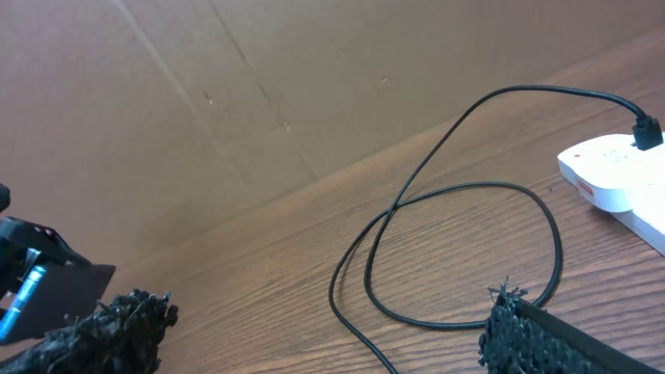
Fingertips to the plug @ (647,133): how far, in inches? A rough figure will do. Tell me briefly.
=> Around 11 in to the plug @ (647,133).
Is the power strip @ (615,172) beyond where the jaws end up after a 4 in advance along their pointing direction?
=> Yes.
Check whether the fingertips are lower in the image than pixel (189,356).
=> No.
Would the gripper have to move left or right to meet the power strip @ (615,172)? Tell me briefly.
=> Right.
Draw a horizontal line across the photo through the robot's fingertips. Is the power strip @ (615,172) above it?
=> Yes.
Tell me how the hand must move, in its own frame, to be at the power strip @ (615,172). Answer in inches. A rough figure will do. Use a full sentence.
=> The gripper should go 8 in right, 1 in down and 6 in forward.
